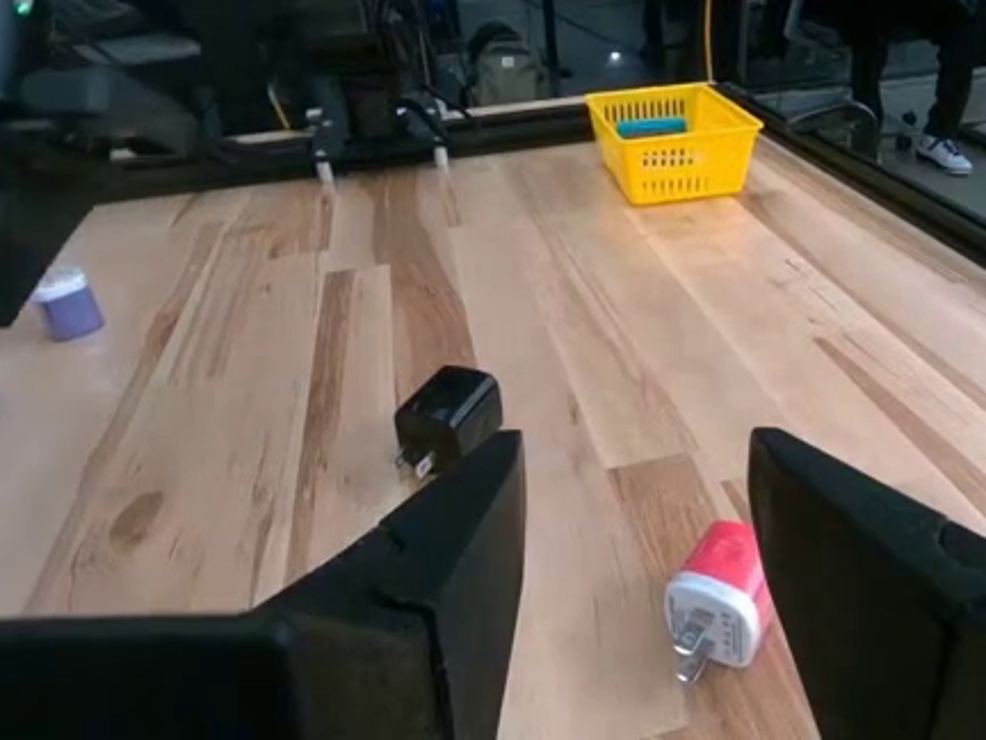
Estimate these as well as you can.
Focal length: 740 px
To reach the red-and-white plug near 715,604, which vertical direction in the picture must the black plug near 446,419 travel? down
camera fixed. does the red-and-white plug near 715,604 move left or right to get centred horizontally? left
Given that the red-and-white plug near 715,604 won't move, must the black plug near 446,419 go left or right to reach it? right
